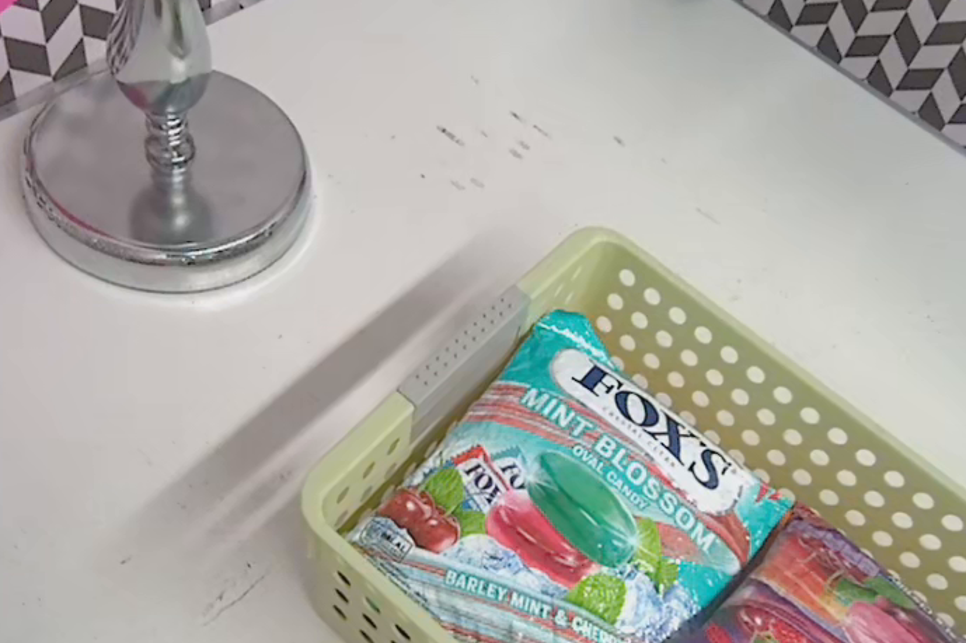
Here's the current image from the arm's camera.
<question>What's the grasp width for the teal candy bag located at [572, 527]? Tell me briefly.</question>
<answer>Best guess: 11.4 cm.</answer>
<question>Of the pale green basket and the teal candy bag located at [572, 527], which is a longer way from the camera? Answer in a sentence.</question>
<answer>The pale green basket is further.</answer>
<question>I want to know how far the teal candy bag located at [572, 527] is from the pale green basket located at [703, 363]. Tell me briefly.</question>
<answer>About 12.2 cm apart.</answer>
